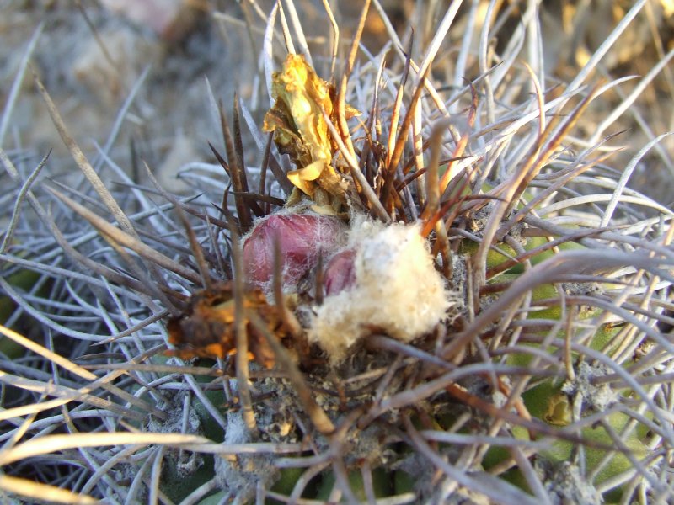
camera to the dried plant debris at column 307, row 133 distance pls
114 millimetres

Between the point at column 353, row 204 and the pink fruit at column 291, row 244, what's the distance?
11 millimetres

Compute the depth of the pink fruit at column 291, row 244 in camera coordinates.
112 millimetres

